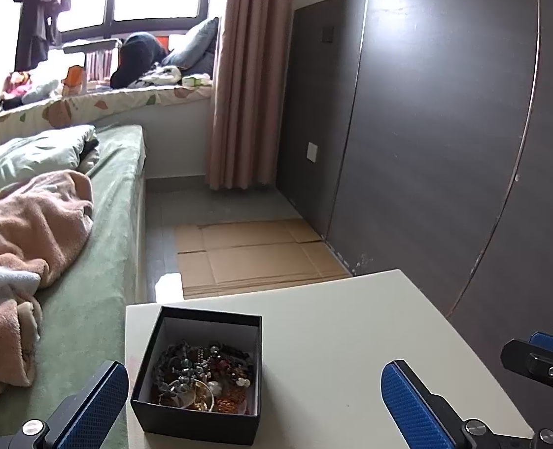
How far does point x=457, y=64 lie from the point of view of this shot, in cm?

64.3 centimetres

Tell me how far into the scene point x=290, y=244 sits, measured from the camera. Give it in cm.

136.2 centimetres

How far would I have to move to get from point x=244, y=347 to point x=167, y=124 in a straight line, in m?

1.555 metres

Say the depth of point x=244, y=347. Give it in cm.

30.1 centimetres

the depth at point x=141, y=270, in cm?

75.0 centimetres

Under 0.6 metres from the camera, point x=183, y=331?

yes

